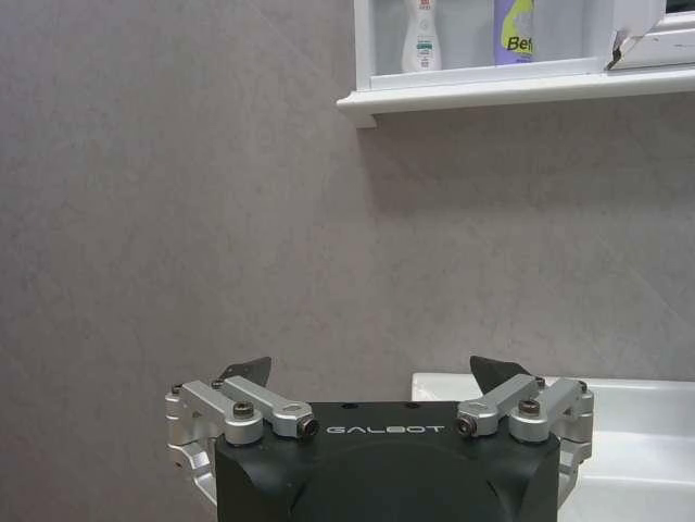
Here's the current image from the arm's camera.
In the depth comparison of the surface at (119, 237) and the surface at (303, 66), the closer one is the surface at (303, 66).
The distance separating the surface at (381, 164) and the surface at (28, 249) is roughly 64 centimetres.
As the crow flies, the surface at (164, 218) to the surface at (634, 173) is 69 centimetres.
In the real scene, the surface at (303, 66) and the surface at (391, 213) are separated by 25 centimetres, point to point.
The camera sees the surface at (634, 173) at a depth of 55 centimetres.
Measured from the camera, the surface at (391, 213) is 62 centimetres away.
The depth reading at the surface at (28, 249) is 74 centimetres.
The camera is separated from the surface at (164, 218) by 69 centimetres.
